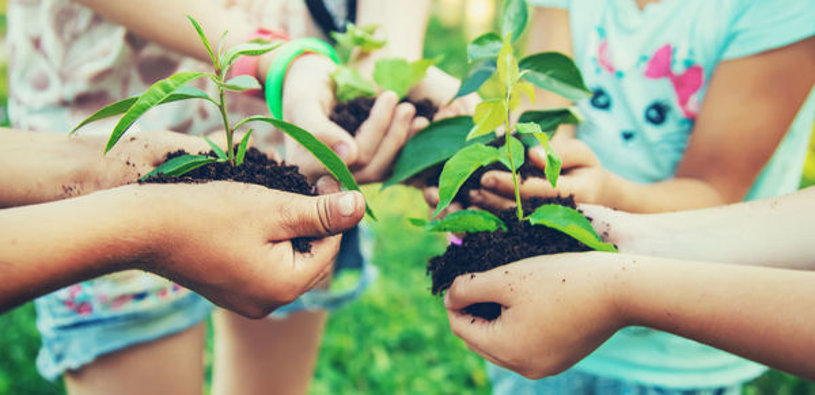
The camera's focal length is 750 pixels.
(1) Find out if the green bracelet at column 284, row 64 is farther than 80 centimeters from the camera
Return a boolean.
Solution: False
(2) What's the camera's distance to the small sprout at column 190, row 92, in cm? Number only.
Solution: 43.5
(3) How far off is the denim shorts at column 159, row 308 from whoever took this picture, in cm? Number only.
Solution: 59.7
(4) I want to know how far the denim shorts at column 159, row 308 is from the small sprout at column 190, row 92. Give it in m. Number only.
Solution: 0.231
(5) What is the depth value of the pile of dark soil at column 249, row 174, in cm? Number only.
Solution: 49.3
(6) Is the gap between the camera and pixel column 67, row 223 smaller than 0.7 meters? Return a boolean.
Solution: True
